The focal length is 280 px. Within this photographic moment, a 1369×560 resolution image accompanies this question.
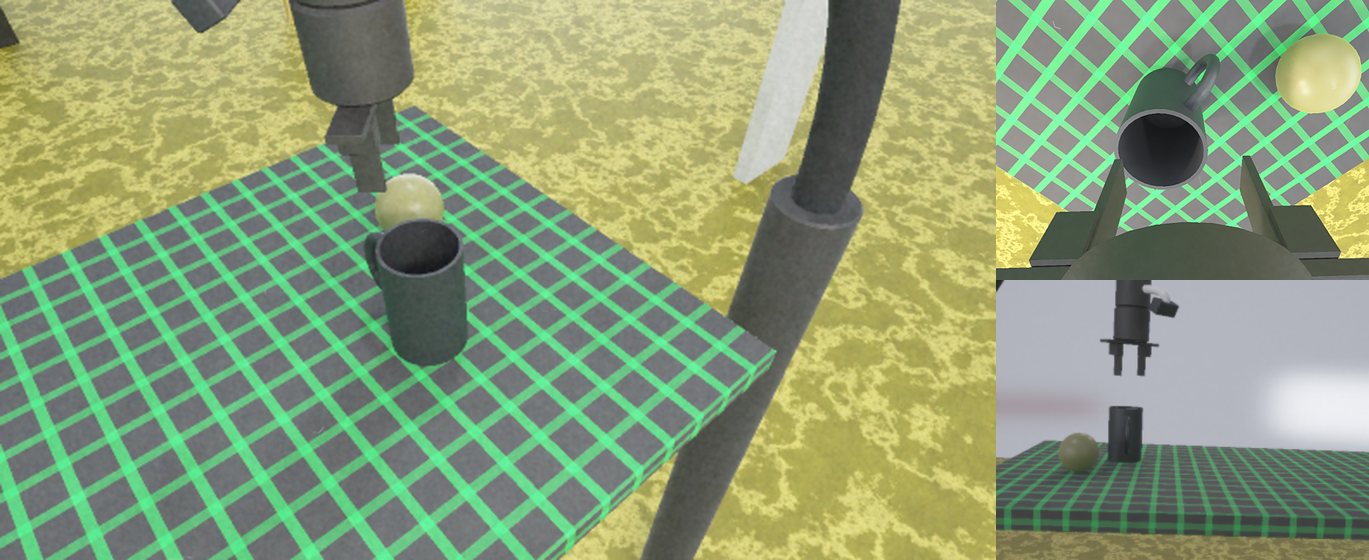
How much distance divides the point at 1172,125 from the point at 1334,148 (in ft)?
0.610

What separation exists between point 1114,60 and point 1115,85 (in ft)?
0.082

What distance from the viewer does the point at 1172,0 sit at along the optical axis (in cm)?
24.4

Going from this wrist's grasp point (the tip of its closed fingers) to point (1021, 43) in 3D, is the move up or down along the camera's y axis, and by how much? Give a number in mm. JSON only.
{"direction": "up", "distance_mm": 107}

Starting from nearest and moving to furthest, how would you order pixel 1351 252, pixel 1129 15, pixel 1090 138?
pixel 1129 15
pixel 1090 138
pixel 1351 252

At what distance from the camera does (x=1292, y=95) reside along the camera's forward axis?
0.758 ft

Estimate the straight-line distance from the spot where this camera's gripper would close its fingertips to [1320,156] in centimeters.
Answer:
24.8

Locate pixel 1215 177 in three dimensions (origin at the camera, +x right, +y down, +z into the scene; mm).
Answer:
(40, 45, 336)

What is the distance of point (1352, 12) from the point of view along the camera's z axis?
24.8 centimetres

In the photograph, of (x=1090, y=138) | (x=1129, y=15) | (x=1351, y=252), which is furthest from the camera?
(x=1351, y=252)

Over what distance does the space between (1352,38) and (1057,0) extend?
26.9 centimetres

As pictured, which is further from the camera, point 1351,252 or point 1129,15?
point 1351,252

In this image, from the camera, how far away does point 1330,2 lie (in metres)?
0.245

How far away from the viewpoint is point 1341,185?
1.501 m

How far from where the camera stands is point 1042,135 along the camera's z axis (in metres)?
0.308

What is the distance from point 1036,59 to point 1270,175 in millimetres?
282

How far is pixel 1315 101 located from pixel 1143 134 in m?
0.152

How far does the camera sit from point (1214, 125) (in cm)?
30.2

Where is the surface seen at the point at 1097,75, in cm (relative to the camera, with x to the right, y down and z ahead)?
(-8.4, -6.4, 27.6)

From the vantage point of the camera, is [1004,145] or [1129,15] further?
[1004,145]

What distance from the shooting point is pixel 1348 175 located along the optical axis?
4.822 feet

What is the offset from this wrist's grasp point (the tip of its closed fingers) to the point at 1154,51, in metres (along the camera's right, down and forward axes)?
(-0.026, -0.100, 0.134)

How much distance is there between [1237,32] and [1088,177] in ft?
0.764

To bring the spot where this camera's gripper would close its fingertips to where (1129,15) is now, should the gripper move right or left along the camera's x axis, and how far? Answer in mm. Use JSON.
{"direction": "left", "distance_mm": 48}

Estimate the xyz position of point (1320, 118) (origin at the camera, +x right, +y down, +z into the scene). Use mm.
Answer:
(148, -23, 299)

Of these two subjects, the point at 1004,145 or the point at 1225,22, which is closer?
the point at 1225,22

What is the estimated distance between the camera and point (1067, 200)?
13.90 inches
